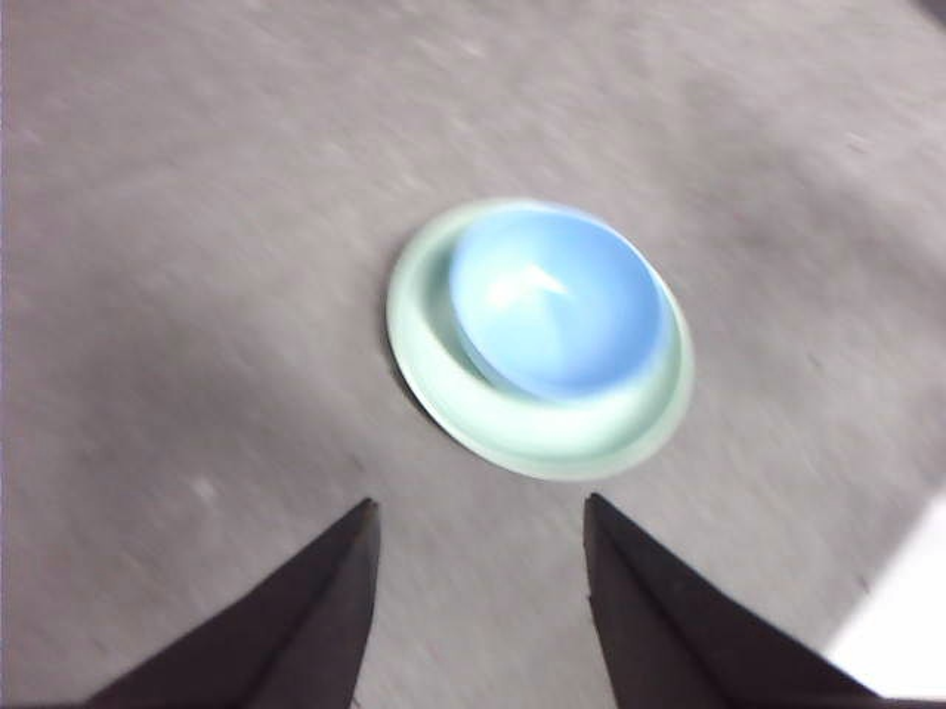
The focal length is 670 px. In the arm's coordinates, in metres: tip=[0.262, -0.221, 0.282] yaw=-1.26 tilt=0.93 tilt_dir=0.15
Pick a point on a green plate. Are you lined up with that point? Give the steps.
Green plate: at (589, 439)
Where the gripper would land if it went straight down: (381, 681)
Gap right in the image ≈ 0.118 m
Gap up in the image ≈ 0.139 m
Image right, in the arm's axes = (cos(yaw), sin(yaw)) = (cos(-1.26), sin(-1.26)) = (0.306, -0.952)
Image up, in the arm's axes = (-sin(yaw), cos(yaw)) = (0.952, 0.306)
Move = gap right × image right + gap up × image up = 0.118 × (0.306, -0.952) + 0.139 × (0.952, 0.306) = (0.168, -0.070) m
Target = tip + move = (0.262, -0.221) + (0.168, -0.070) = (0.430, -0.291) m
Distance to move = √(0.168² + (-0.070)²) = 0.182 m
Lined up (within 0.02 m)? 0.182 ≥ 0.02, so no
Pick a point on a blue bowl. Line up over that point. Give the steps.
Blue bowl: at (559, 306)
Where the gripper would land if it went straight down: (381, 681)
Gap right in the image ≈ 0.103 m
Gap up in the image ≈ 0.235 m
Image right, in the arm's axes = (cos(yaw), sin(yaw)) = (cos(-1.26), sin(-1.26)) = (0.306, -0.952)
Image up, in the arm's axes = (-sin(yaw), cos(yaw)) = (0.952, 0.306)
Move = gap right × image right + gap up × image up = 0.103 × (0.306, -0.952) + 0.235 × (0.952, 0.306) = (0.255, -0.026) m
Target = tip + move = (0.262, -0.221) + (0.255, -0.026) = (0.517, -0.247) m
Distance to move = √(0.255² + (-0.026)²) = 0.256 m
Lined up before the move (within 0.02 m)? 0.256 ≥ 0.02, so no
